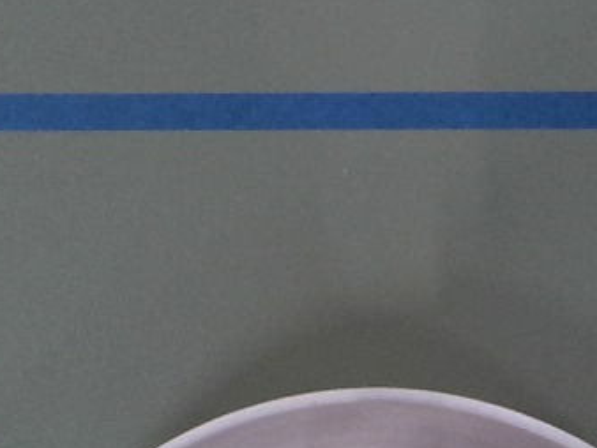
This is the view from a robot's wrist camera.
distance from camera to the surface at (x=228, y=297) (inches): 9
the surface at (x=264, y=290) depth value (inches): 9
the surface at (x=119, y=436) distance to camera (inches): 9
